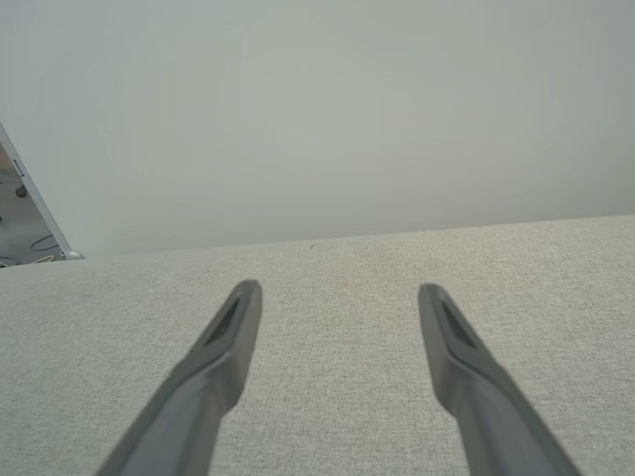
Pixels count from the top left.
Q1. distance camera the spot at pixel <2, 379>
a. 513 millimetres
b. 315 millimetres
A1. b

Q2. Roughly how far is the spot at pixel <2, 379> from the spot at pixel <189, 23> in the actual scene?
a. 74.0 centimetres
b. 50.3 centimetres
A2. b

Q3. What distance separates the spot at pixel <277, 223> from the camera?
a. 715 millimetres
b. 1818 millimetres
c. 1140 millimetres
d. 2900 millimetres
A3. a

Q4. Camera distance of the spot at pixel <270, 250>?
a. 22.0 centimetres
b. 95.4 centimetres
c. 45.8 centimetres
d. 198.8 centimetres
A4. c

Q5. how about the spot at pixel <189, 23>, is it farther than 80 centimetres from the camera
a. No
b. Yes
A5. a

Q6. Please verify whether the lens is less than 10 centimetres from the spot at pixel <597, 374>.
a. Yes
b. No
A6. b

